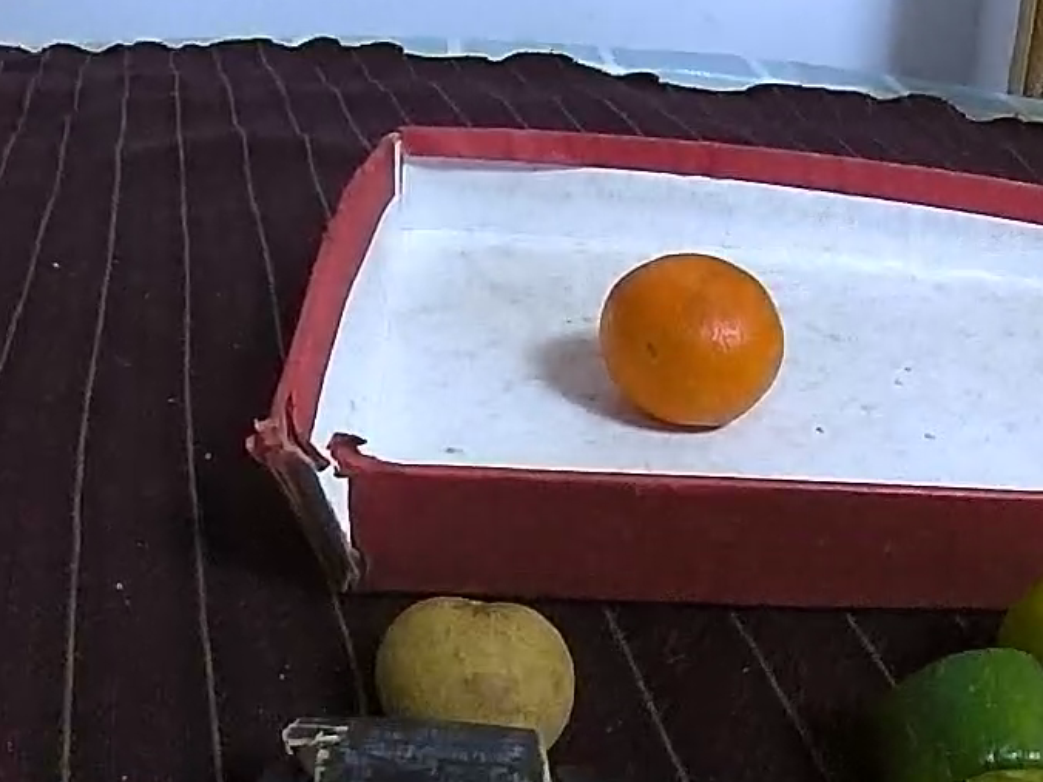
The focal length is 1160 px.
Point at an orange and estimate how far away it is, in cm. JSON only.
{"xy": [690, 329], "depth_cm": 25.4}
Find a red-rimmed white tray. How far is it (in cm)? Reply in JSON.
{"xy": [991, 406], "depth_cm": 28.5}
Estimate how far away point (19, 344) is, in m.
0.30
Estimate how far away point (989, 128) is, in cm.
54.7
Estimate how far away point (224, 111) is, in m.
0.49
